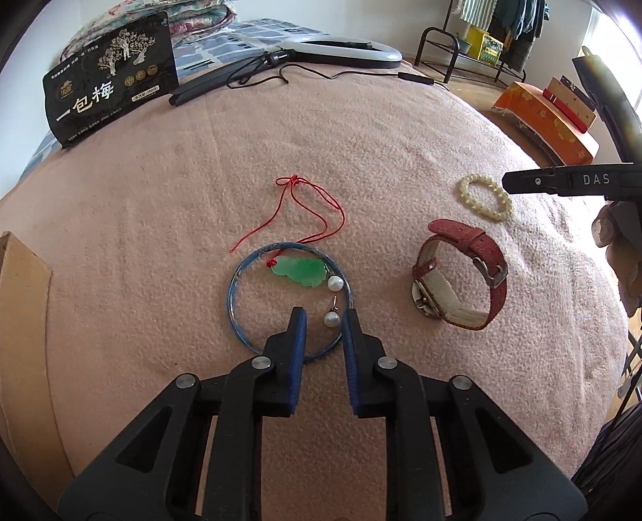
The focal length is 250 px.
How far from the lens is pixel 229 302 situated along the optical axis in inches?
5.09

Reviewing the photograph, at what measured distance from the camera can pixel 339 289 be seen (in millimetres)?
138

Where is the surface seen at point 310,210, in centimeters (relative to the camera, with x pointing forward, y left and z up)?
(16.1, 0.8, 2.8)

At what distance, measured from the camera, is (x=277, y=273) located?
0.140 metres

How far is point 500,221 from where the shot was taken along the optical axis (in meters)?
0.184

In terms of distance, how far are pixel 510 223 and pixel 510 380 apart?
0.145 m

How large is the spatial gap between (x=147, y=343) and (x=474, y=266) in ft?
0.730

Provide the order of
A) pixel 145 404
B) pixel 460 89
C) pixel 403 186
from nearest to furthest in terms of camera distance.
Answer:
pixel 145 404 < pixel 403 186 < pixel 460 89

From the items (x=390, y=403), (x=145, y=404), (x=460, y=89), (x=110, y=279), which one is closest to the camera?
(x=390, y=403)

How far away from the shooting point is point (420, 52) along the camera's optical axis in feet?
4.219

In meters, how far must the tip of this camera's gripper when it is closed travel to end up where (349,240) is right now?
0.053

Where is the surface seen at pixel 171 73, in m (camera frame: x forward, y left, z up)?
(0.249, 0.230, 0.273)

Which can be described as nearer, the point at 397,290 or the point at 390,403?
the point at 390,403

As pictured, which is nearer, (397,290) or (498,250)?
(498,250)

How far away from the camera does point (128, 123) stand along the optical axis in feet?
0.761

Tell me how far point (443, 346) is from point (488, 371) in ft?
0.133

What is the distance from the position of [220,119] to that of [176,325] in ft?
0.715

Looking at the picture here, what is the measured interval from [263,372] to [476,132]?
0.361m

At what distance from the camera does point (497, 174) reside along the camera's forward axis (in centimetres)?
21.7

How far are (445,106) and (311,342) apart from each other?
0.368 meters

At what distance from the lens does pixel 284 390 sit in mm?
69

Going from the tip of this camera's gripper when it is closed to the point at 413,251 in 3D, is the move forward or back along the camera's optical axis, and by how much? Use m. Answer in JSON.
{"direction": "forward", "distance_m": 0.026}

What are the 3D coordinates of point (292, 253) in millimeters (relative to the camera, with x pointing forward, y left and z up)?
(149, 18, -1)

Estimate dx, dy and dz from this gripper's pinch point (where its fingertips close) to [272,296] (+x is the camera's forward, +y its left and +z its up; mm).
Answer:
(5, 28, 10)

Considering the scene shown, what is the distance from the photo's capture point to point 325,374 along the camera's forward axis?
0.116 meters

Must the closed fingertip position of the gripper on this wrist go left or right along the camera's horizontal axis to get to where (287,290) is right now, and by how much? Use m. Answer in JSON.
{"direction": "left", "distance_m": 0.019}

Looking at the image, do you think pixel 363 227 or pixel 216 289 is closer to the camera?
pixel 216 289
